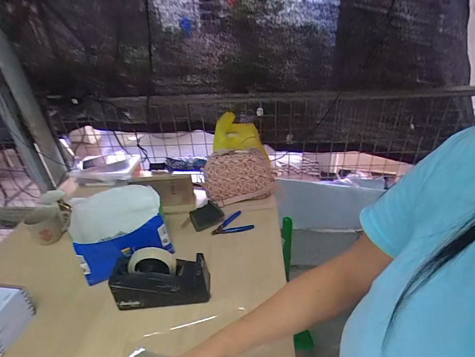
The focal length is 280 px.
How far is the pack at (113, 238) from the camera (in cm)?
74.9
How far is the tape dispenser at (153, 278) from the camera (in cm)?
62.0
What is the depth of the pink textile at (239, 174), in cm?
93.3
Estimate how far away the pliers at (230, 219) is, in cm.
84.0
